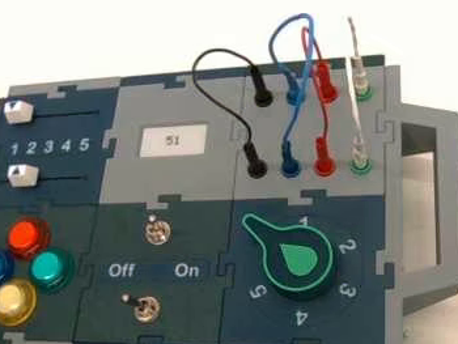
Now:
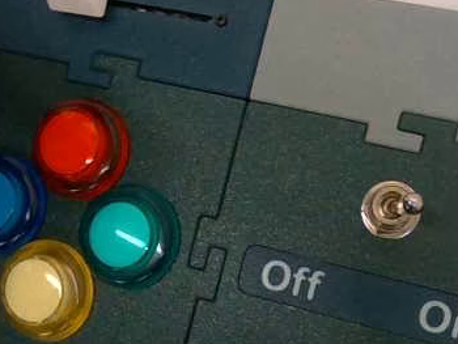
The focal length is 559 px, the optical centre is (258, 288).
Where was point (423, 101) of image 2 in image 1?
[166, 189]
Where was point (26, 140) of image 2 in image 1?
[3, 240]
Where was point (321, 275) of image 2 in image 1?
[133, 265]
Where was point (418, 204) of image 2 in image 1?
[168, 228]
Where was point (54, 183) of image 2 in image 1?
[16, 253]
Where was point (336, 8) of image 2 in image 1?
[130, 163]
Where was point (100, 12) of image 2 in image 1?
[34, 184]
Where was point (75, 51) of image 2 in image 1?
[24, 201]
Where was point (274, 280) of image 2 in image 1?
[114, 272]
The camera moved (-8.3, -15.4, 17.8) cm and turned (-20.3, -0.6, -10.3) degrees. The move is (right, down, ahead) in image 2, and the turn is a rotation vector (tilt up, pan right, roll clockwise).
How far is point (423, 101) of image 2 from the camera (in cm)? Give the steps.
Same point in image 1: (166, 189)
Lens distortion: small
Corrected for the turn = (166, 189) rotated by (20.3, 0.6, 10.3) degrees = (201, -55)
Disparity in x = 201 - 423 = -222 px
Pixels from centre = 201 - 258 = -57 px
Depth = (focal length * move right - pixels from centre * move ahead) / disparity = (559 * (-8.3) - (-57) * 17.8) / (-222) = (-4639.7 - (-1014.6)) / (-222) = -3625.1 / (-222) = 16.3 cm
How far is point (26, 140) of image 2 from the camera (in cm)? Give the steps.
Same point in image 1: (3, 240)
Lens distortion: small
Corrected for the turn = (3, 240) rotated by (20.3, 0.6, 10.3) degrees = (14, -26)
Disparity in y = -26 - 140 = -166 px
Pixels from centre = -26 - 288 = -314 px
Depth = (focal length * move down - pixels from centre * move ahead) / disparity = (559 * (-15.4) - (-314) * 17.8) / (-166) = (-8608.6 - (-5589.2)) / (-166) = -3019.4 / (-166) = 18.2 cm
